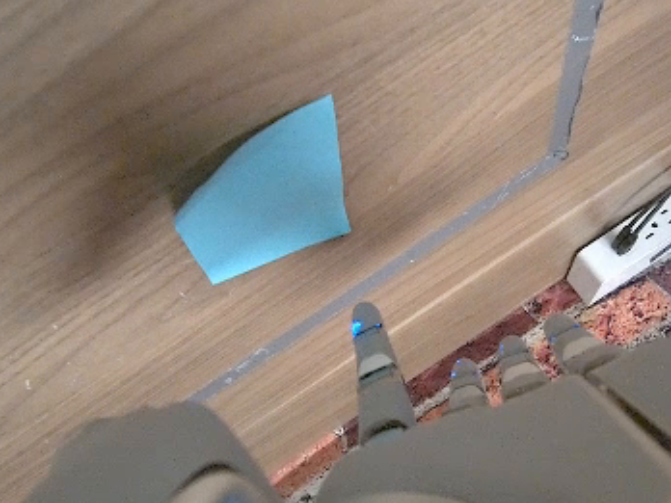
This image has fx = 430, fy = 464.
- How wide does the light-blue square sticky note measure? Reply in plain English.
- The estimated width of the light-blue square sticky note is 3.1 inches.
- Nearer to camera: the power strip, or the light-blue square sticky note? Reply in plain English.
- The power strip and the light-blue square sticky note differ in depth, and the closer of them is the light-blue square sticky note.
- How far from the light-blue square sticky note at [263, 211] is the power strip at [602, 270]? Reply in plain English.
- The direct distance between the power strip at [602, 270] and the light-blue square sticky note at [263, 211] works out to 17.0 inches.
